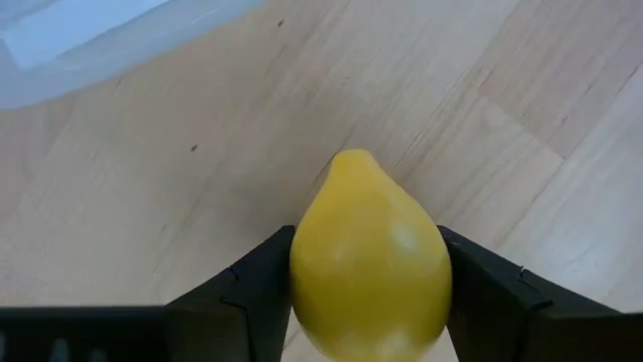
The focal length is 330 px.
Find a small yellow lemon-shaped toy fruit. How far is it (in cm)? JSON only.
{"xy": [372, 262], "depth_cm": 7.4}
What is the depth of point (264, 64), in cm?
9.6
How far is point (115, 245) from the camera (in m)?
0.103
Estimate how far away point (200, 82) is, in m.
0.095
